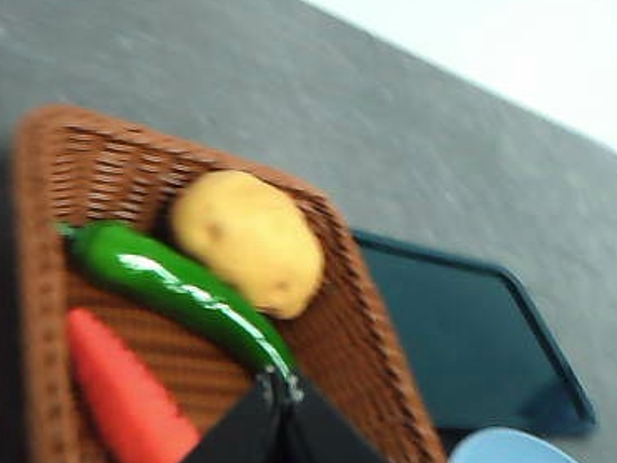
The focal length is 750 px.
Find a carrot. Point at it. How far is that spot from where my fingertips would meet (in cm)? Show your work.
Where the fingertips would meet: at (288, 424), depth ≈ 12.3 cm
Carrot: at (128, 413), depth ≈ 30.1 cm
Ahead = object depth - fingertip depth = 30.1 - 12.3 = 17.8 cm
Right of the fingertips ≈ -6.2 cm
Down from the fingertips ≈ 3.9 cm
Total distance = √(ahead² + right² + down²) = √(17.8² + (-6.2)² + 3.9²) = 19.2 cm
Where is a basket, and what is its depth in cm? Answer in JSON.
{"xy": [50, 343], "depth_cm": 26.7}
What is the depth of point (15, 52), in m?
0.468
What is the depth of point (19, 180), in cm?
31.4
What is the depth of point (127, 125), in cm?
37.8
